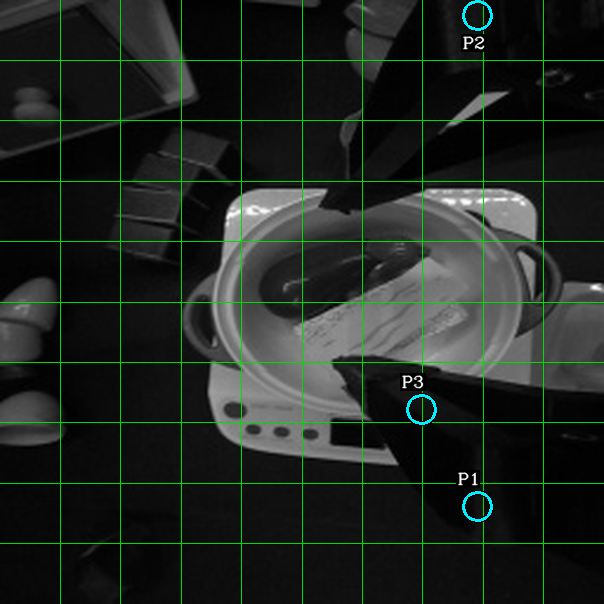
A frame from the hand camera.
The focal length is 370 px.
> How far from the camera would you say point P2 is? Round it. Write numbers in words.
Seven centimetres
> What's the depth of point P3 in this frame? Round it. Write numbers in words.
Nine centimetres
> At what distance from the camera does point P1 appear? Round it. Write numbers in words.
Seven centimetres
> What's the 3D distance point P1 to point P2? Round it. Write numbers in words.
Nine centimetres
